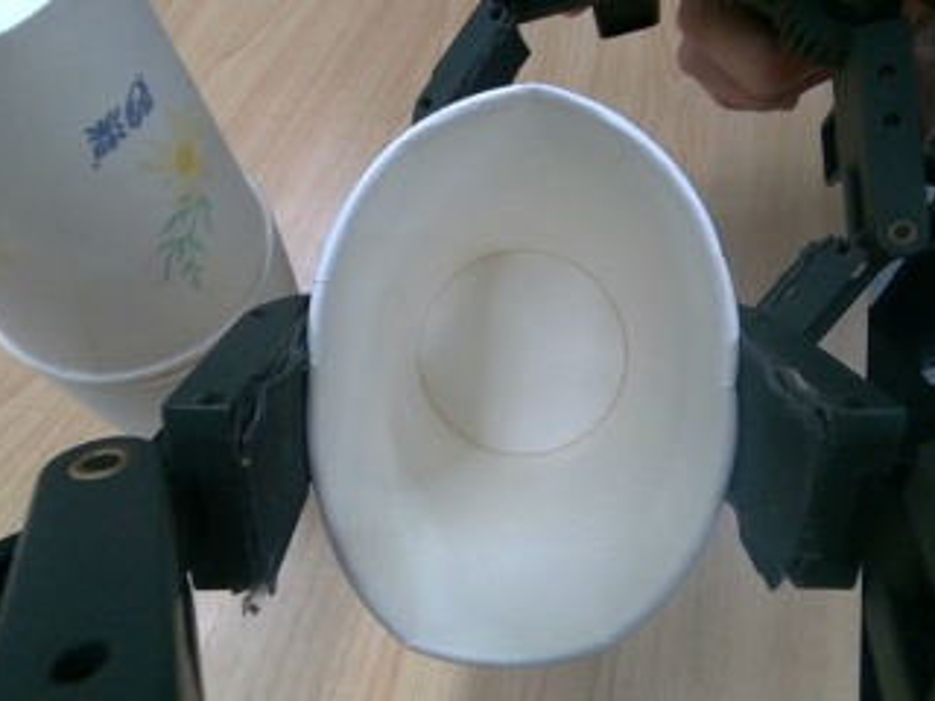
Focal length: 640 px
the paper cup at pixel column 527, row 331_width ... 6.0 cm
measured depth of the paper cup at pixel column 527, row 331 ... 11.2 cm
